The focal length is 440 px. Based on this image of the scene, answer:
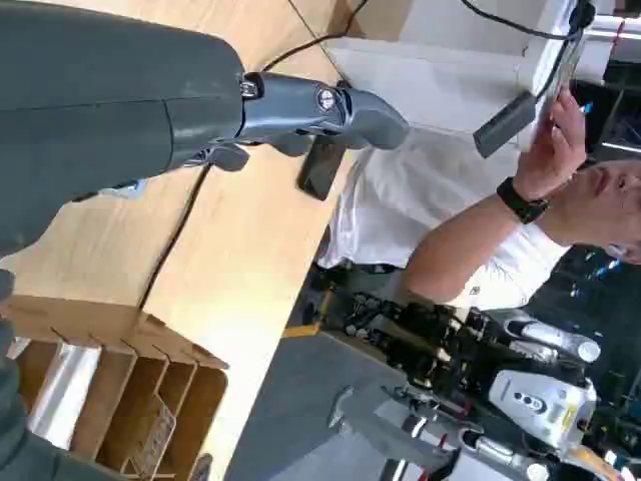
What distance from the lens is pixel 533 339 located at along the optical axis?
2277 millimetres

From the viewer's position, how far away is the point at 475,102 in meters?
0.53

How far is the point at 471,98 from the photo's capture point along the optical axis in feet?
1.71

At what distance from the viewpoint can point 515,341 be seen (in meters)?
2.36

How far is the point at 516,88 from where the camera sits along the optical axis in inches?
18.42

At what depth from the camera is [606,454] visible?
1991mm
